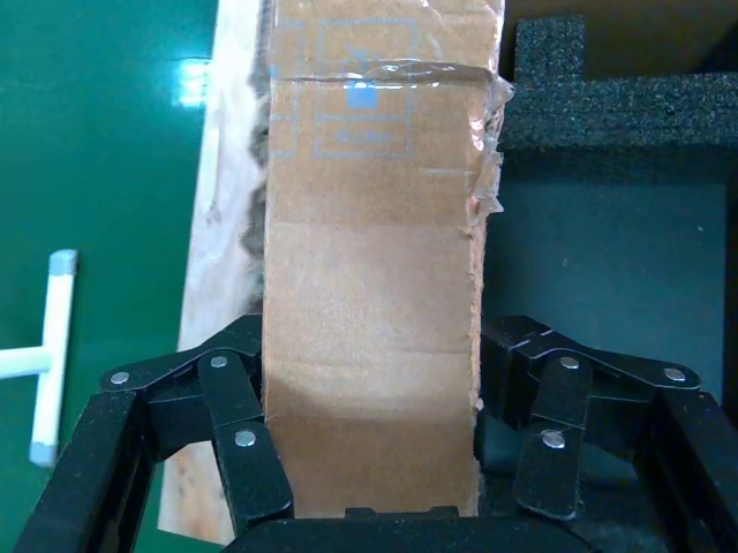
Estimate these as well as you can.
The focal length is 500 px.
Would you say the box at <369, 252> sits under 0.06 metres away from the camera? (Y/N)
N
Roughly how far is the box at <369, 252> from the surface at <287, 165> in the actual scene (meters)? Digits only.
0.029
From where this photo was taken, how far away is the surface at <608, 310> (meters)? Digits only.
0.352
Of the surface at <287, 165> and the surface at <129, 111>, which is a longer way from the camera?
surface at <129, 111>
Between the surface at <129, 111> and the surface at <187, 108>, how far is it (meters)? Digits only.
0.056
Who is nearer to the camera, the surface at <374, 242> or the surface at <187, 108>?
surface at <374, 242>
